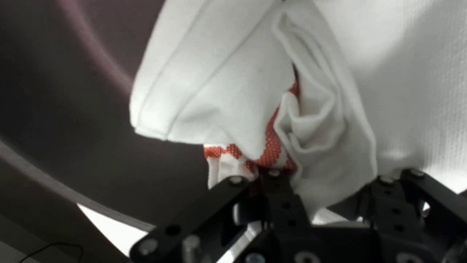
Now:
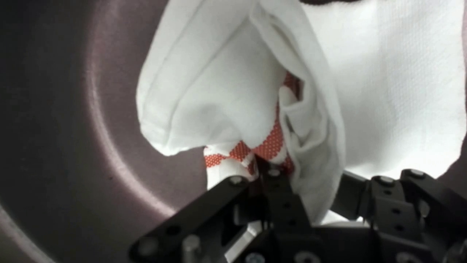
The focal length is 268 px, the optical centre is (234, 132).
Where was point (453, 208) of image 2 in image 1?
on the gripper
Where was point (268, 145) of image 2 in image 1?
moved
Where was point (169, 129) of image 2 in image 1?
moved
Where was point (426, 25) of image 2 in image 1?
out of view
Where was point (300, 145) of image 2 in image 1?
moved
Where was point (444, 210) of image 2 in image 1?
on the gripper
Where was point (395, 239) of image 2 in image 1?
on the gripper
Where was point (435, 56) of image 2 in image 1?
out of view
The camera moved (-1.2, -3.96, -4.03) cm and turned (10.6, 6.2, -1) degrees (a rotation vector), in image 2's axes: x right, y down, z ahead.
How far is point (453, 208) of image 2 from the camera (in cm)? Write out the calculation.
In image 1: it moves with the camera, so can't triangulate
Depth ≈ 10.0 cm
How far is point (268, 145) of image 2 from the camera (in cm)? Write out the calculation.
In image 1: it moved, so can't triangulate
Depth ≈ 13.3 cm
